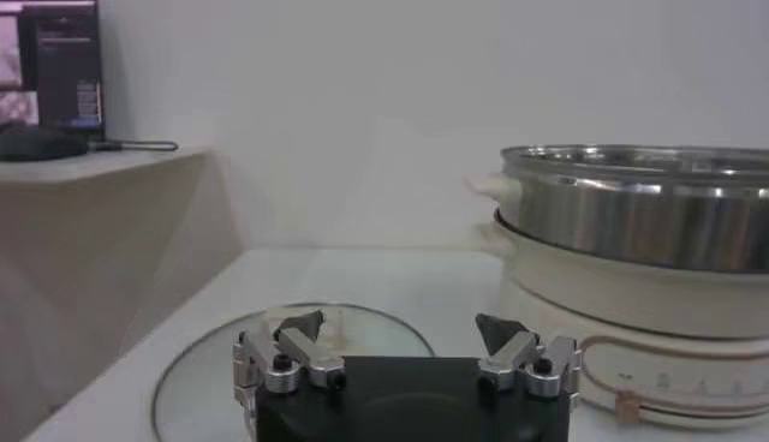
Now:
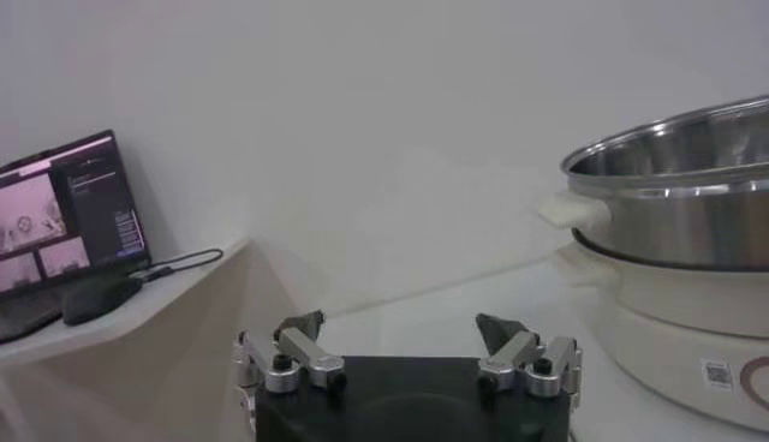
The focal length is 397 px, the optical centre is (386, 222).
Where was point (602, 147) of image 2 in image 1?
[542, 151]
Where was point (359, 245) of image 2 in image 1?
[312, 186]
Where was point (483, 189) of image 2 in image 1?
[440, 167]
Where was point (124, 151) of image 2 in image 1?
[104, 22]
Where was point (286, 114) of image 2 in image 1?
[278, 39]
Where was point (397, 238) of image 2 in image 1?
[349, 189]
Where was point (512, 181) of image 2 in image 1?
[468, 169]
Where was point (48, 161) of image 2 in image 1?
[20, 5]
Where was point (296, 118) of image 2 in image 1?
[286, 46]
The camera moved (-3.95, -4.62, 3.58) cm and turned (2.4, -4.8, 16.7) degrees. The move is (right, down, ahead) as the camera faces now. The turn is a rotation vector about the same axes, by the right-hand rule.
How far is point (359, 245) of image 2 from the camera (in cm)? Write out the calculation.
Match in image 1: (312, 186)
Lens distortion: small
Corrected for the turn = (312, 186) rotated by (-2.4, 4.8, -16.7) degrees = (341, 220)
Disparity in y = 220 − 245 = -25 px
Pixels from centre = 220 − 222 = -2 px
Depth = (focal length × move down − pixels from centre × move ahead) ÷ disparity = (397 × (-4.62) − (-2) × 3.58) ÷ (-25) = (-1834.14 − (-7.16)) ÷ (-25) = -1826.98 ÷ (-25) = 73.1 cm
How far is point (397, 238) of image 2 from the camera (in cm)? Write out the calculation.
Match in image 1: (349, 189)
Lens distortion: small
Corrected for the turn = (349, 189) rotated by (-2.4, 4.8, -16.7) degrees = (376, 213)
Disparity in y = 213 − 238 = -25 px
Pixels from centre = 213 − 222 = -9 px
Depth = (focal length × move down − pixels from centre × move ahead) ÷ disparity = (397 × (-4.62) − (-9) × 3.58) ÷ (-25) = (-1834.14 − (-32.22)) ÷ (-25) = -1801.92 ÷ (-25) = 72.1 cm
